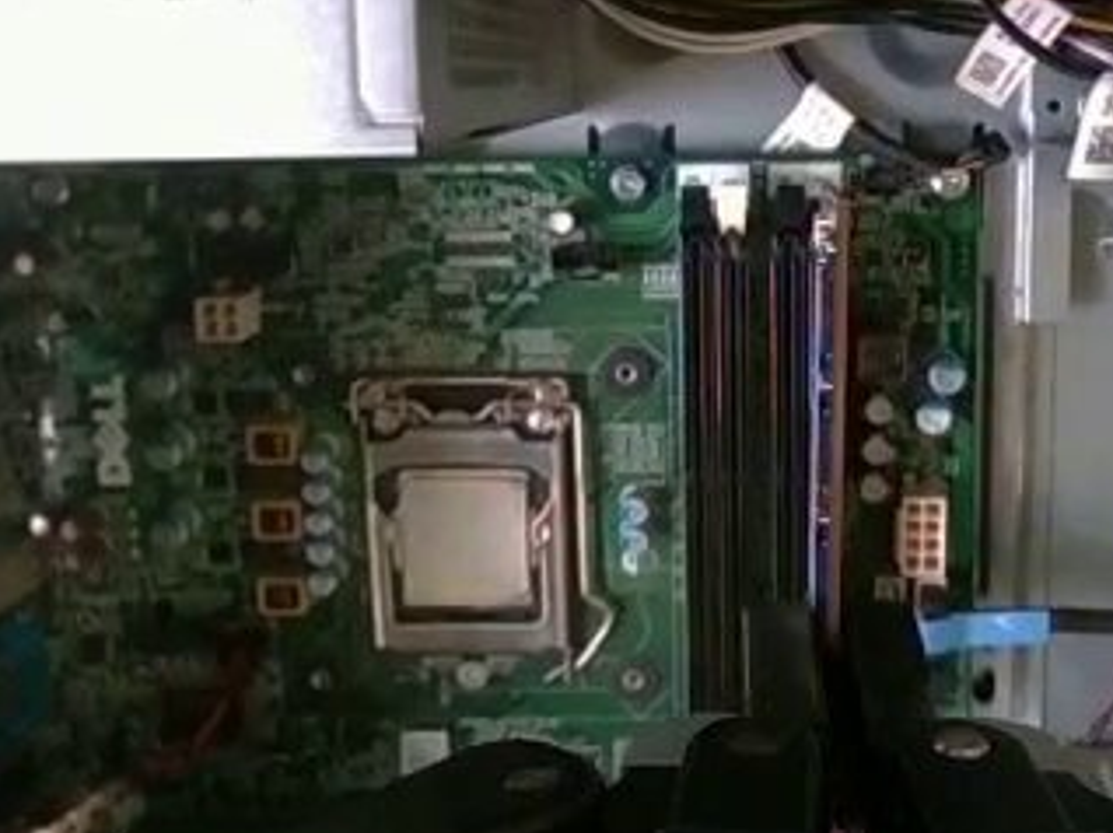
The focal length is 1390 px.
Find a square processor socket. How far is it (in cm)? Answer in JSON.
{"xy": [477, 481], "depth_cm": 31.9}
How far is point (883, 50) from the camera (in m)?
0.32
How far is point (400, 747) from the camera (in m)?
0.34
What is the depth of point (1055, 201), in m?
0.32
